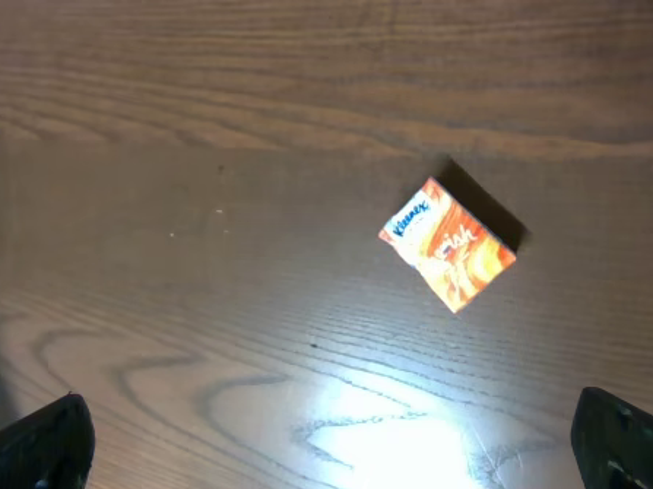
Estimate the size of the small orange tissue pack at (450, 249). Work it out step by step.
Actual size ≈ 7.0 cm
Edges: (406, 205), (486, 285)
Apparent size = √((486 − 406)² + (285 − 205)²) = 113 px
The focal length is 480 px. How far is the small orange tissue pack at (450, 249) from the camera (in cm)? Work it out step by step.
Distance = focal length × actual size / apparent size = 480 × 7.0 / 113 = 29.7 cm
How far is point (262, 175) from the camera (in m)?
0.375
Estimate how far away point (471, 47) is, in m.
0.311
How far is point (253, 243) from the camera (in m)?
0.382
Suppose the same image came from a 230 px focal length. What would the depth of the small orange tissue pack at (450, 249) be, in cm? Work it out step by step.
Distance = focal length × actual size / apparent size = 230 × 7.0 / 113 = 14.2 cm
